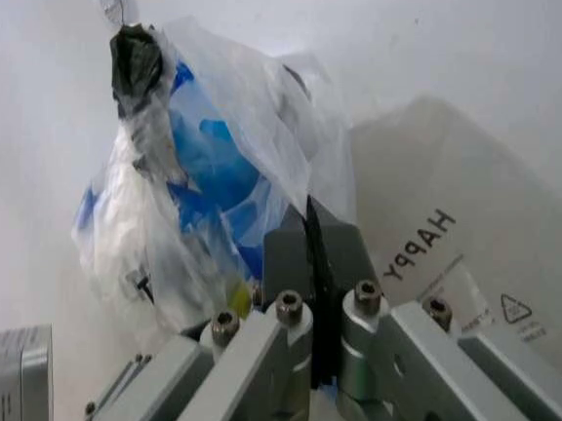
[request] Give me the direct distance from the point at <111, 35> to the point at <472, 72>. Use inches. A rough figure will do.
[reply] 14
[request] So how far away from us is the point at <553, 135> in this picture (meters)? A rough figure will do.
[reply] 0.27
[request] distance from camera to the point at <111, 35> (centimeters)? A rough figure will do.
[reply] 33
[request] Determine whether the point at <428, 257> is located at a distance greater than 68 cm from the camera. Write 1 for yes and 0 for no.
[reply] 0
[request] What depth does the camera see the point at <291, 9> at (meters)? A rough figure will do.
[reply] 0.28
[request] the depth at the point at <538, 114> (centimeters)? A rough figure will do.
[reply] 27
